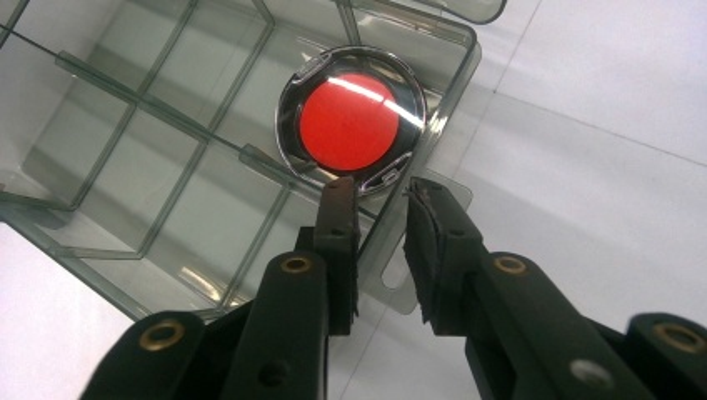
Tell me the distance between the camera and point x=544, y=237. In mm, please.
=> 131 millimeters
How far is the red disc at x=350, y=122 from point x=282, y=129 (mm)?
=> 28 millimeters
From where this photo was taken, how far away is point x=112, y=130 (mm)?
=> 181 millimeters
What's the distance to the red disc at x=350, y=122 from the camera position (mm)?
=> 142 millimeters
Judging from the image, how far is point x=124, y=225 from point x=35, y=359 (mm)?
=> 73 millimeters
Which is the far one, point x=55, y=105 or point x=35, y=359?
=> Point x=55, y=105
If I drew a straight line from point x=55, y=105 to point x=112, y=130, how long would it be (mm)?
=> 43 millimeters
What's the distance between point x=40, y=205 and point x=544, y=237 (mm)?
=> 217 millimeters
